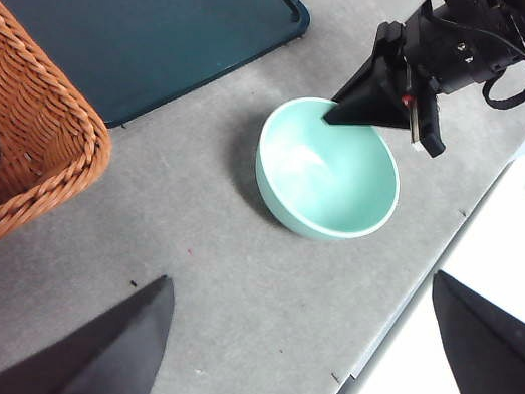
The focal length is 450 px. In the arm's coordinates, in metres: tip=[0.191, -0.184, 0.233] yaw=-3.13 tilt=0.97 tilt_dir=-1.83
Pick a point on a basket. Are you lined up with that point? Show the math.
Basket: at (37, 136)
Spot straight below the gripper: (187, 392)
Error right in the image ≈ -0.120 m
Error up in the image ≈ 0.142 m
Image right, in the arm's axes = (cos(yaw), sin(yaw)) = (cos(-3.13), sin(-3.13)) = (-1.000, -0.012)
Image up, in the arm's axes = (-sin(yaw), cos(yaw)) = (0.012, -1.000)
Move = error right × image right + error up × image up = -0.120 × (-1.000, -0.012) + 0.142 × (0.012, -1.000) = (0.122, -0.141) m
New position = tip + move = (0.191, -0.184) + (0.122, -0.141) = (0.313, -0.325) m
Distance to move = √(0.122² + (-0.141)²) = 0.186 m
Lined up (within 0.02 m)? 0.186 ≥ 0.02, so no
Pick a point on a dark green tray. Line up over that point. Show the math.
Dark green tray: at (147, 15)
Spot straight below the gripper: (187, 392)
Error right in the image ≈ -0.078 m
Error up in the image ≈ 0.298 m
Image right, in the arm's axes = (cos(yaw), sin(yaw)) = (cos(-3.13), sin(-3.13)) = (-1.000, -0.012)
Image up, in the arm's axes = (-sin(yaw), cos(yaw)) = (0.012, -1.000)
Move = error right × image right + error up × image up = -0.078 × (-1.000, -0.012) + 0.298 × (0.012, -1.000) = (0.082, -0.297) m
New position = tip + move = (0.191, -0.184) + (0.082, -0.297) = (0.273, -0.481) m
Distance to move = √(0.082² + (-0.297)²) = 0.308 m
Lined up before the move (within 0.02 m)? 0.308 ≥ 0.02, so no
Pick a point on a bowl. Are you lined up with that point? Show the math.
Bowl: at (326, 170)
Spot straight below the gripper: (187, 392)
Error right in the image ≈ 0.100 m
Error up in the image ≈ 0.188 m
Image right, in the arm's axes = (cos(yaw), sin(yaw)) = (cos(-3.13), sin(-3.13)) = (-1.000, -0.012)
Image up, in the arm's axes = (-sin(yaw), cos(yaw)) = (0.012, -1.000)
Move = error right × image right + error up × image up = 0.100 × (-1.000, -0.012) + 0.188 × (0.012, -1.000) = (-0.098, -0.189) m
New position = tip + move = (0.191, -0.184) + (-0.098, -0.189) = (0.093, -0.373) m
Distance to move = √((-0.098)² + (-0.189)²) = 0.213 m
Lined up (within 0.02 m)? 0.213 ≥ 0.02, so no
